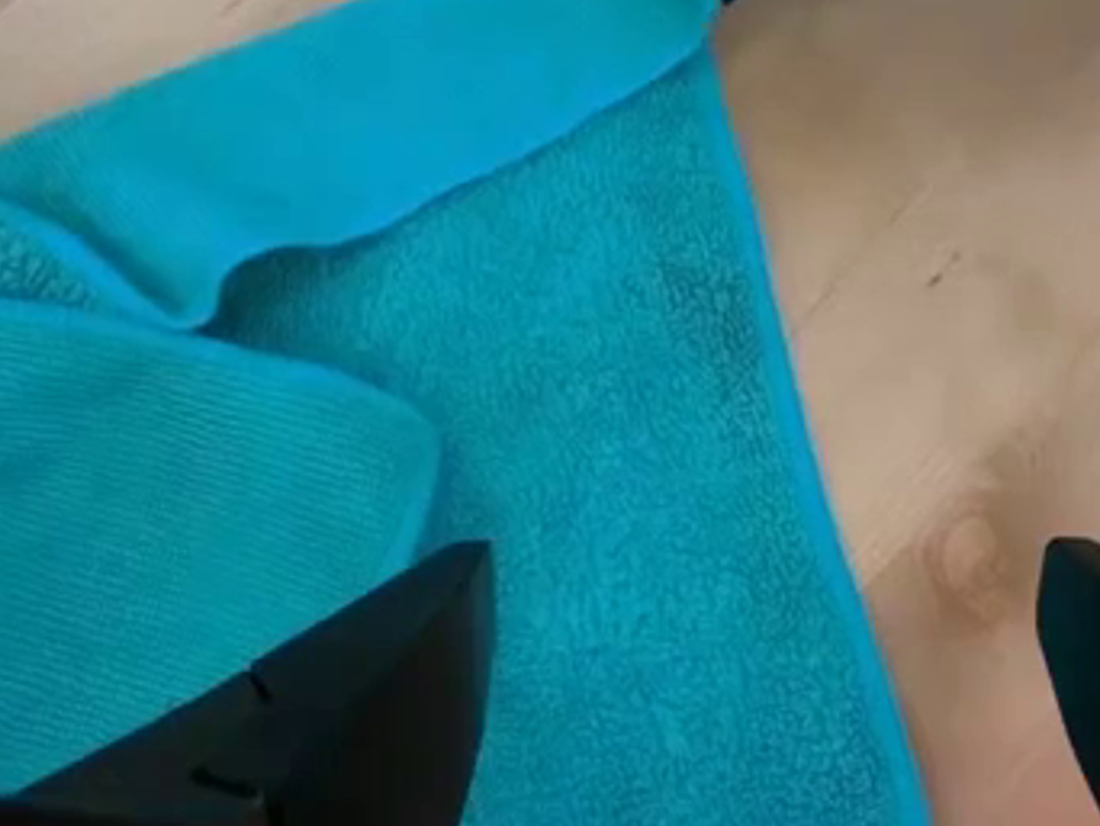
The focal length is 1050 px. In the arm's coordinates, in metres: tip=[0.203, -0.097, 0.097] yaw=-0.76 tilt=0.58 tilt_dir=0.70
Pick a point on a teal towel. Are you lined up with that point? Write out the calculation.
Teal towel: at (82, 387)
Going straight down, the gripper lands at: (673, 625)
Error right in the image ≈ -0.118 m
Error up in the image ≈ 0.045 m
Image right, in the arm's axes = (cos(yaw), sin(yaw)) = (cos(-0.76), sin(-0.76)) = (0.725, -0.689)
Image up, in the arm's axes = (-sin(yaw), cos(yaw)) = (0.689, 0.725)
Move = error right · image right + error up · image up = -0.118 · (0.725, -0.689) + 0.045 · (0.689, 0.725) = (-0.055, 0.114) m
Target = tip + move = (0.203, -0.097) + (-0.055, 0.114) = (0.148, 0.017) m
Length of the move = √((-0.055)² + 0.114²) = 0.127 m
Lined up (within 0.02 m)? 0.127 ≥ 0.02, so no
